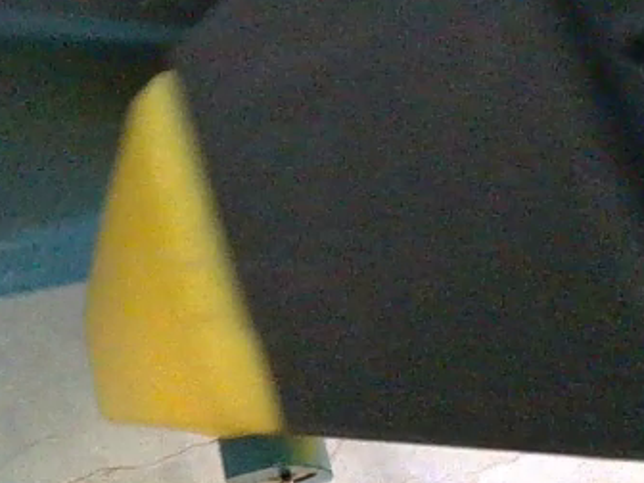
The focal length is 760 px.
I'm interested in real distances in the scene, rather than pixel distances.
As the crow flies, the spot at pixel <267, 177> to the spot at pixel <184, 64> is 1.4 cm.
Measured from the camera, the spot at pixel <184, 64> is 7.0 cm away.
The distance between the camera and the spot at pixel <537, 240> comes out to 5.8 cm.
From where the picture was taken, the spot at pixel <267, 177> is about 6.6 cm away.
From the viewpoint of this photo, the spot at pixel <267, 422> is 6.6 cm away.
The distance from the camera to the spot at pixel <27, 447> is 12.4 cm.
